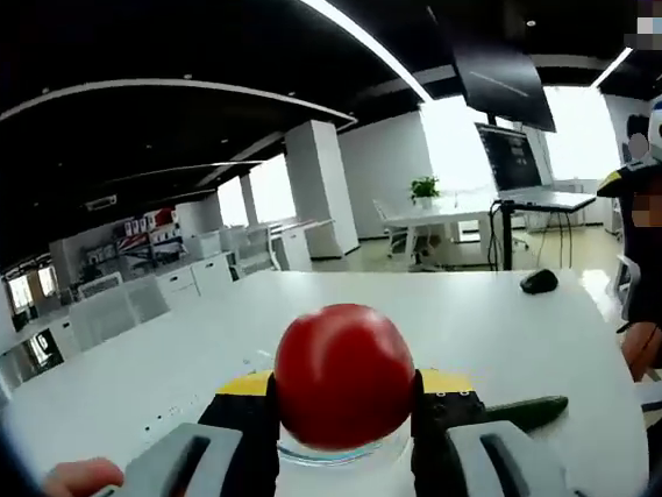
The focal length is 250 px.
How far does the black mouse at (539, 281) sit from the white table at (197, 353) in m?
Taking depth into account, the white table at (197, 353) and the black mouse at (539, 281) are 0.73m apart.
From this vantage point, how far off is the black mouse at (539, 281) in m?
In camera coordinates, the black mouse at (539, 281) has a depth of 0.36m.
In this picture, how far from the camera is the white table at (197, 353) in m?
From the lens, the white table at (197, 353) is about 0.44m away.
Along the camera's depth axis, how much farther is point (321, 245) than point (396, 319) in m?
Seen from the camera, point (321, 245) lies further off than point (396, 319) by about 3.83m.
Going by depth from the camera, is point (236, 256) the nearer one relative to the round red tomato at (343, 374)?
No.
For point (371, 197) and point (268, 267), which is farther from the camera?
Comparing how far point (371, 197) and point (268, 267) are from the camera, the farther is point (371, 197).
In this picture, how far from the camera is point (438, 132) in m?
The distance from the camera to point (438, 132) comes out to 3.70m.
